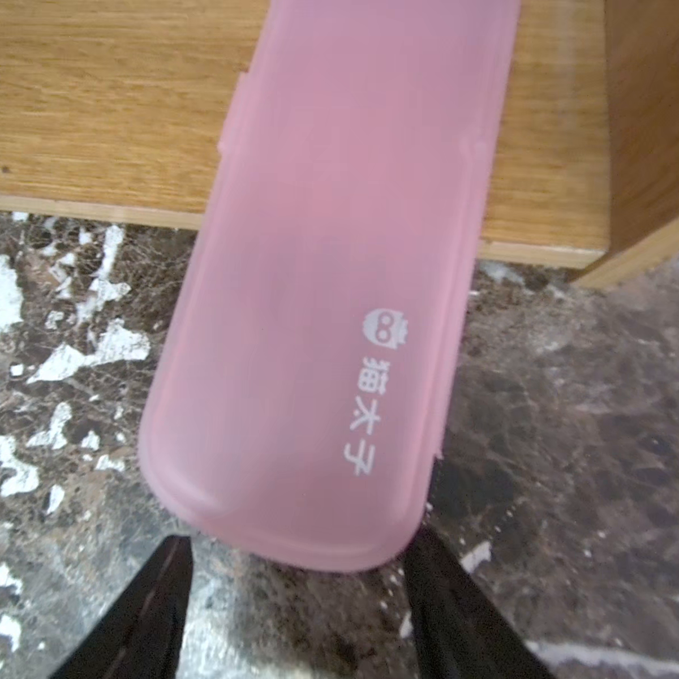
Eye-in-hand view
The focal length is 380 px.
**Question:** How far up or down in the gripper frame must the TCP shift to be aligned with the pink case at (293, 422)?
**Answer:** Up: 2.9 centimetres.

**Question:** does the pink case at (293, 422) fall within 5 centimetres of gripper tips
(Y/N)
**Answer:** Y.

